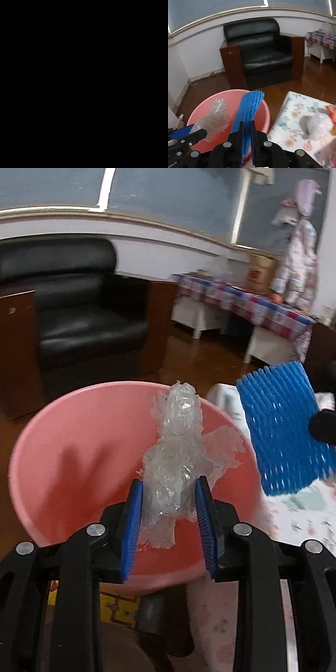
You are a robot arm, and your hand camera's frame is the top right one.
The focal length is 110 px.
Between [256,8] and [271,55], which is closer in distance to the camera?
[271,55]

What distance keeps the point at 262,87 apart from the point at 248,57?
0.367 metres

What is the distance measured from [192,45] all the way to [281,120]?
1726 millimetres

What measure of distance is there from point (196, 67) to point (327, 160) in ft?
6.314

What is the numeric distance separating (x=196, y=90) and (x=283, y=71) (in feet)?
4.028

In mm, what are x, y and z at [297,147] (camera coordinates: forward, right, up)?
(181, 102, -133)

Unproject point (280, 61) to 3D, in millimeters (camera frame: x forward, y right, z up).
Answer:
(1048, 296, 239)

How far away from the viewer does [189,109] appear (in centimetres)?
108.2

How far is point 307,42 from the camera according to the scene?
1.755 metres

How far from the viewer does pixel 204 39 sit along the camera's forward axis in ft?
4.690

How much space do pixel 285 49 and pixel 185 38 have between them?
4.849 ft

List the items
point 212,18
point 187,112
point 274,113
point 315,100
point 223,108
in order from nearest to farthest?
point 223,108, point 315,100, point 274,113, point 187,112, point 212,18

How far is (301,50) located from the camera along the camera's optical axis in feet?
3.389

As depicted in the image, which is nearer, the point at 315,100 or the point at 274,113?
the point at 315,100

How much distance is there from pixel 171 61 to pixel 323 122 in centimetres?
172.3

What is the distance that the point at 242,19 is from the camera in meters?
1.362

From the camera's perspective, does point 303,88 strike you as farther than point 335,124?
Yes

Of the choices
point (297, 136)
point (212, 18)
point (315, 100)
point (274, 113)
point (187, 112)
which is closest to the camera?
point (297, 136)

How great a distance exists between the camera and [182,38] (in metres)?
1.290

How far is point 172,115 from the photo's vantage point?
2.512ft

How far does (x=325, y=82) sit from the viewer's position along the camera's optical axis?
3.728 feet

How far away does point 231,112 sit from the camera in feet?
1.172

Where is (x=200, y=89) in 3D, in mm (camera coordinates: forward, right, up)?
(1437, -777, -61)
